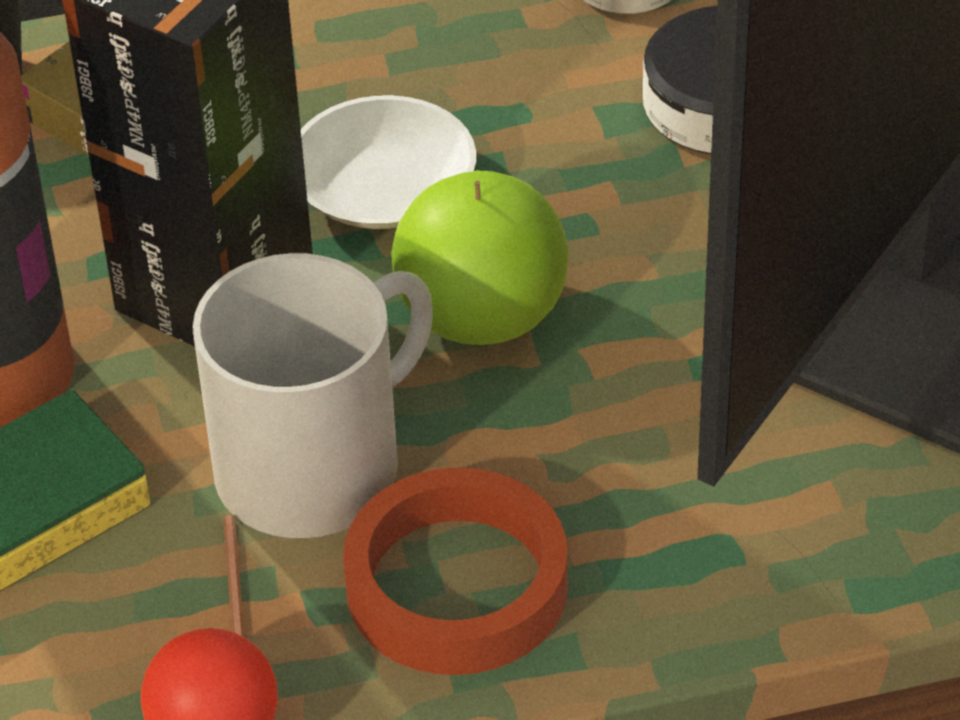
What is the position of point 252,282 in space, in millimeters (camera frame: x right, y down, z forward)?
(-102, -35, 1286)

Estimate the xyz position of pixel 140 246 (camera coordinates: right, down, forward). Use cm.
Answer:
(-15.9, -5.3, 134.9)

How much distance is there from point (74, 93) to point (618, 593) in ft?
1.344

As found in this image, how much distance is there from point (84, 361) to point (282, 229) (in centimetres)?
11.5

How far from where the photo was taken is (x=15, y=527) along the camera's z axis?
4.161 feet

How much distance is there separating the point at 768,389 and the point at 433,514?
6.91 inches

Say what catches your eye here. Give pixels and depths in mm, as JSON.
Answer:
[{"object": "mug", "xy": [315, 429], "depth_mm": 1245}]

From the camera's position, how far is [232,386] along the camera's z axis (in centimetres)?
123.4

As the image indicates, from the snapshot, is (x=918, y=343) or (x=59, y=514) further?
(x=918, y=343)

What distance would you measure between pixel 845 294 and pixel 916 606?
140 mm

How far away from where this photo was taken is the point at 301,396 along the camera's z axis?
48.36 inches

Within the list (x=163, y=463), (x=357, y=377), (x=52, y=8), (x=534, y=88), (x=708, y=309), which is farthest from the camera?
(x=52, y=8)

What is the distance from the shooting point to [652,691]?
123.1cm

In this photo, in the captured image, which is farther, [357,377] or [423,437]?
[423,437]

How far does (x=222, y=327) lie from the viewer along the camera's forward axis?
1288 millimetres

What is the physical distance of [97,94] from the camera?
1289 millimetres

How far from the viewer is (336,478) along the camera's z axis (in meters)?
1.272

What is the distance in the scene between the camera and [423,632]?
4.023 feet
